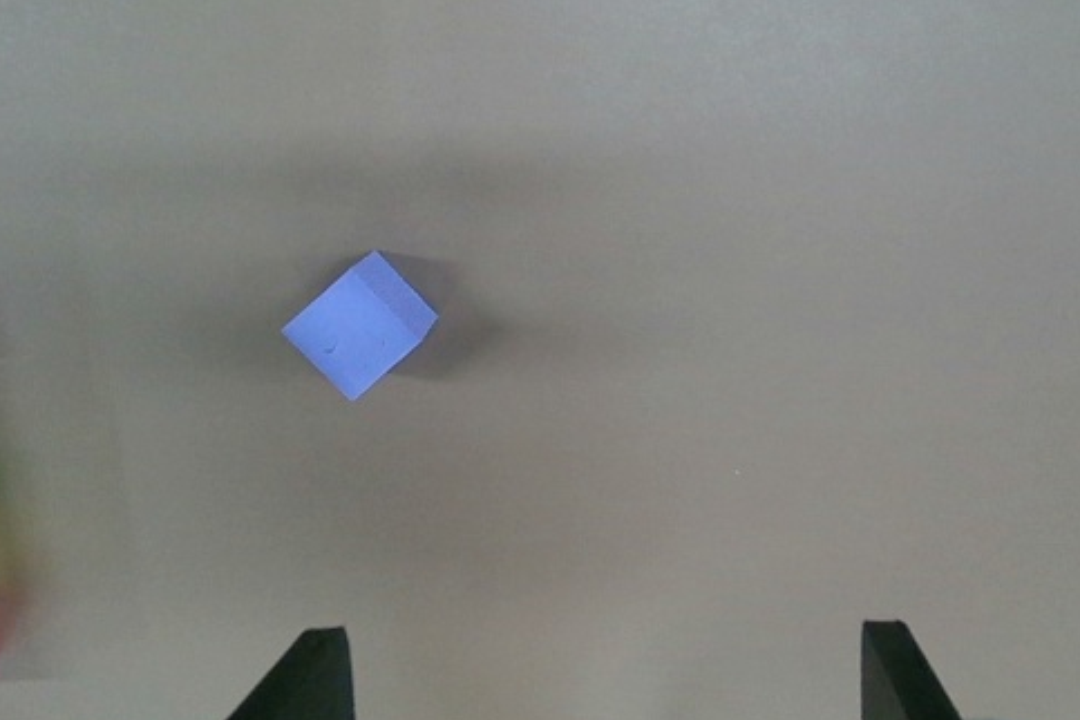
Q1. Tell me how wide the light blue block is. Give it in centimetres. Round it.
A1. About 7 centimetres across.

